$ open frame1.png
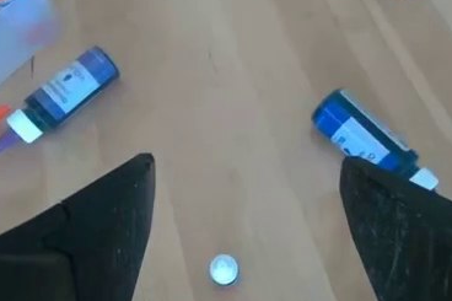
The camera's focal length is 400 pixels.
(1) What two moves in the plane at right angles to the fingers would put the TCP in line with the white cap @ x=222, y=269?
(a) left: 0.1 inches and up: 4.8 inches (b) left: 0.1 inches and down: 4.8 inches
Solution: b
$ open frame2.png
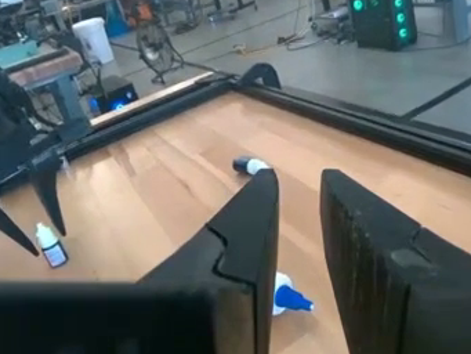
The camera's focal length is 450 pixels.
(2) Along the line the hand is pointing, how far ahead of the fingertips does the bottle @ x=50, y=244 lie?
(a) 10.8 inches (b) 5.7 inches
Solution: a
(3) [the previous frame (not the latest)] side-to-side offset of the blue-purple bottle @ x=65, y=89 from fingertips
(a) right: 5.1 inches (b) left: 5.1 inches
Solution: b
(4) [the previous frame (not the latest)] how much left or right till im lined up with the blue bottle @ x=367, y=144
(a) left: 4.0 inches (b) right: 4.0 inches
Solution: b
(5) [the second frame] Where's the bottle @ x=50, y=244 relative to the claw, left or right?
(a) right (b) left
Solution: b
